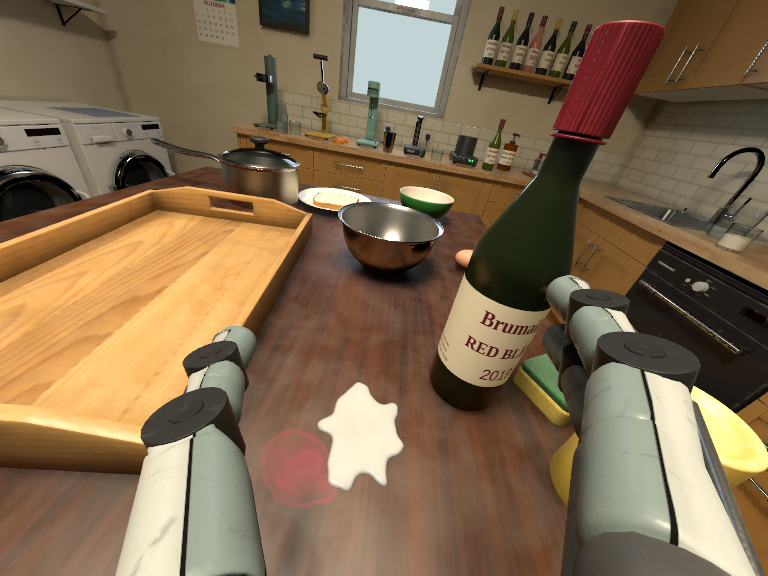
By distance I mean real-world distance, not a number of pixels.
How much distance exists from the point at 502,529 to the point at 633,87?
29.8 centimetres

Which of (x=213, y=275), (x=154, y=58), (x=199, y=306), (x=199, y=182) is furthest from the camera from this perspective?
(x=154, y=58)

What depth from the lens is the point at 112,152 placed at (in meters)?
1.670

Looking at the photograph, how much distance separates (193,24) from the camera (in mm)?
1995

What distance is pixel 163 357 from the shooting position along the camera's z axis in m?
0.270

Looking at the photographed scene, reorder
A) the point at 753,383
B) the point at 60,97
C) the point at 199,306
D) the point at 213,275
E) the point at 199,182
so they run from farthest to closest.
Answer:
the point at 60,97 > the point at 753,383 > the point at 199,182 > the point at 213,275 > the point at 199,306

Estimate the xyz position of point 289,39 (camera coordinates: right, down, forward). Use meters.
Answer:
(-0.686, -1.803, 2.001)

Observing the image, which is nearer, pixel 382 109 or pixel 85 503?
pixel 85 503

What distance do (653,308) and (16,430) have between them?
5.807 feet

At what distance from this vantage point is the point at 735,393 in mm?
911

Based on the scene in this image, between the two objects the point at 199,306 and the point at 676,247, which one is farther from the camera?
the point at 676,247

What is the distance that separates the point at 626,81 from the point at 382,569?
0.321m

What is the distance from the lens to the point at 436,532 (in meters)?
0.197

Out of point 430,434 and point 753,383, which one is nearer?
point 430,434

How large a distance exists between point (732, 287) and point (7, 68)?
3.687 m

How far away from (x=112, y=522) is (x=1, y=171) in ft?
6.388

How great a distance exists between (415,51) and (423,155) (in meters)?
1.698

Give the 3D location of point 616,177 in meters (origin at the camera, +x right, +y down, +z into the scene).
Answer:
(1.959, -0.931, 2.324)

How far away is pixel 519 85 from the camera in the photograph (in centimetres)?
204.5

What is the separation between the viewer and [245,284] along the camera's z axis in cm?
38.7

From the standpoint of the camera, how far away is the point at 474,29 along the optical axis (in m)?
1.900

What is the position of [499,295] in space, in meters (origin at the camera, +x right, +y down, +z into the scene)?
(0.087, 0.006, 0.208)

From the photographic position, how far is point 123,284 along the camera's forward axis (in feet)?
1.141
